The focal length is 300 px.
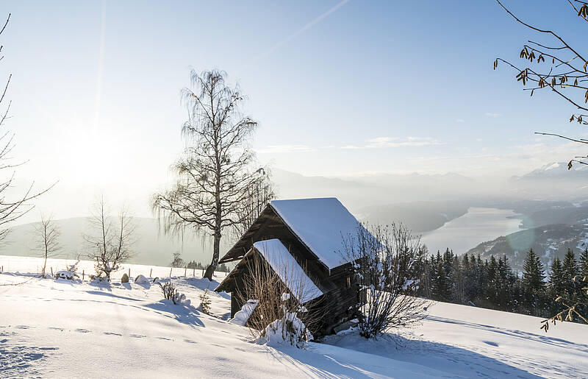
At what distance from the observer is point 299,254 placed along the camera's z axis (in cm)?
1195

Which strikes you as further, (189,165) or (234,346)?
(189,165)

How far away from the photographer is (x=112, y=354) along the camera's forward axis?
358cm

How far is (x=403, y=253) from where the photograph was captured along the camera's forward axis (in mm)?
10680

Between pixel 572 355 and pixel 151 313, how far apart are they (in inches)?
568

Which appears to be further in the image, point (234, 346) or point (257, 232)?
point (257, 232)

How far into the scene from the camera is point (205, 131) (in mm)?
19344

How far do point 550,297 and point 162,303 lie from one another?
6615 cm

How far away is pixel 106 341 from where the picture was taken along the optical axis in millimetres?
3969

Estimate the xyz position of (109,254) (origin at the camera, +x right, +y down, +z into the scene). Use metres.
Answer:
(-13.15, 4.62, 21.77)

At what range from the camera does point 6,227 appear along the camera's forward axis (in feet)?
22.9

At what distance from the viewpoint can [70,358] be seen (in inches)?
129

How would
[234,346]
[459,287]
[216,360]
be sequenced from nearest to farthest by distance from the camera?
[216,360] < [234,346] < [459,287]

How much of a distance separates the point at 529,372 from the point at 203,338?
9.21m

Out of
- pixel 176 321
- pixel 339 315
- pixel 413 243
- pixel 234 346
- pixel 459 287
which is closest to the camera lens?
pixel 234 346

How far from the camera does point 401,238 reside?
10562mm

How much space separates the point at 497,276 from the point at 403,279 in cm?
6495

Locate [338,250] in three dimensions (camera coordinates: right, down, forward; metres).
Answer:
(1.79, 2.46, 12.30)

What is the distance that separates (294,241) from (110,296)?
657 centimetres

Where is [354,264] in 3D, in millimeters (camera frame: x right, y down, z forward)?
(2153, 2662, 10820)

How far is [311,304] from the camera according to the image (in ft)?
33.6

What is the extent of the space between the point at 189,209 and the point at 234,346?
15.2 meters

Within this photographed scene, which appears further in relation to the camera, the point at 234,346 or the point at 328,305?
the point at 328,305
